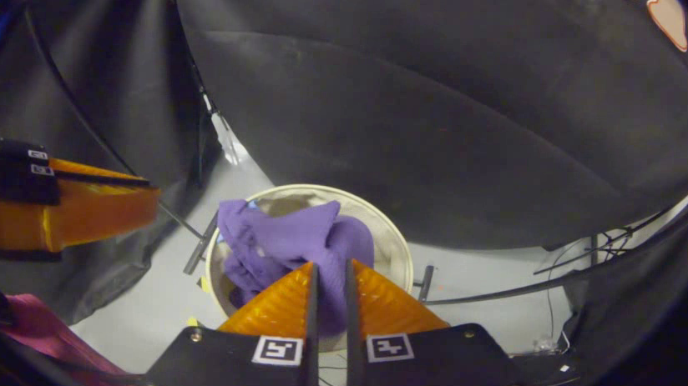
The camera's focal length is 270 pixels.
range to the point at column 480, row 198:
0.567 metres
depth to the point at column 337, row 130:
0.546 metres
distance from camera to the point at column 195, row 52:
0.461 metres
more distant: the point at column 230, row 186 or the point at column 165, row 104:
the point at column 230, row 186
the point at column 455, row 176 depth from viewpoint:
0.539 metres
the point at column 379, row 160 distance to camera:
0.578 metres
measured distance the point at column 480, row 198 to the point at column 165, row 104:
0.804 metres
